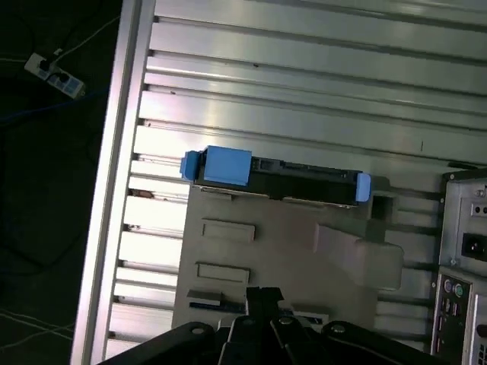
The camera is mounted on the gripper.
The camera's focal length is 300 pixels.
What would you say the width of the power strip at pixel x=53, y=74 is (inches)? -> It's about 2.8 in across.
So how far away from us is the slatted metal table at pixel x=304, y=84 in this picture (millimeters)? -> Close to 341 mm.
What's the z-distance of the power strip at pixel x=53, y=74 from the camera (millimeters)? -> About 1129 mm.
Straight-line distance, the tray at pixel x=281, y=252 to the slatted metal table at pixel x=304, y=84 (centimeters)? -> It comes to 18.8 cm.
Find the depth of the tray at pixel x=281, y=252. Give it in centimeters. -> 32.4 cm, roughly.
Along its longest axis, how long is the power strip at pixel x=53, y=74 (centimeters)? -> About 24.2 cm.
